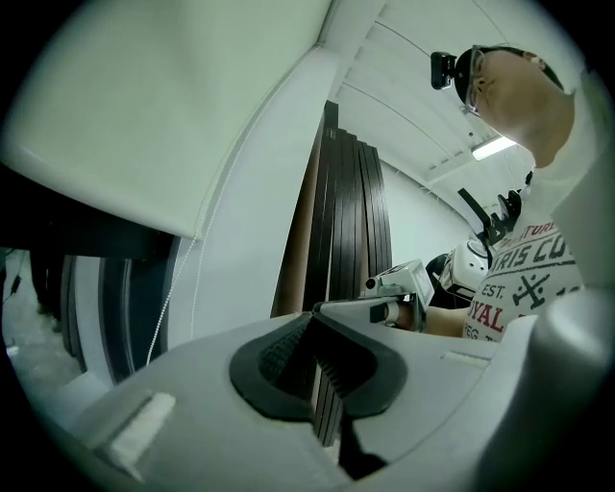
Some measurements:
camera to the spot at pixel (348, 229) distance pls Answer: The camera is 42.5 centimetres from the spot at pixel (348, 229).
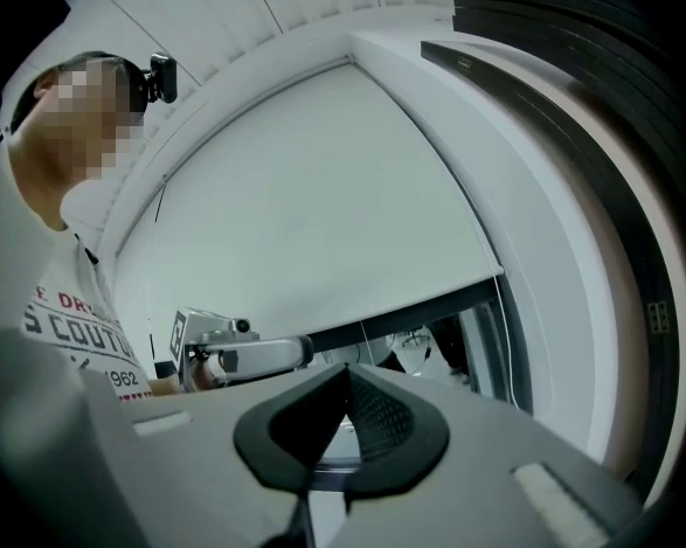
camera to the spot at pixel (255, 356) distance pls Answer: The camera is 13.4 centimetres from the spot at pixel (255, 356).
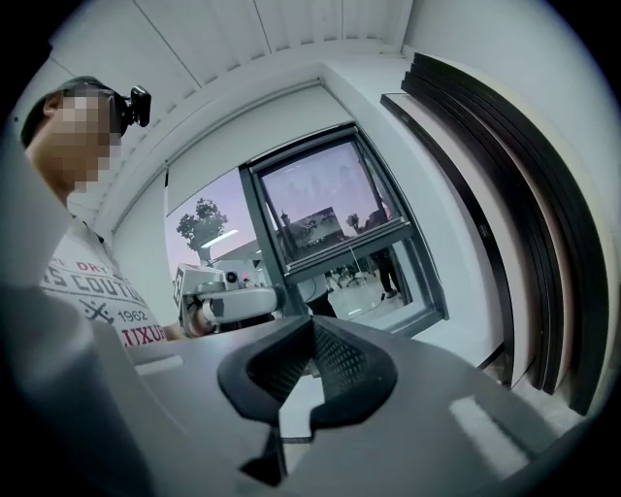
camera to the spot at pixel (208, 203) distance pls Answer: The camera is 95.5 centimetres from the spot at pixel (208, 203).
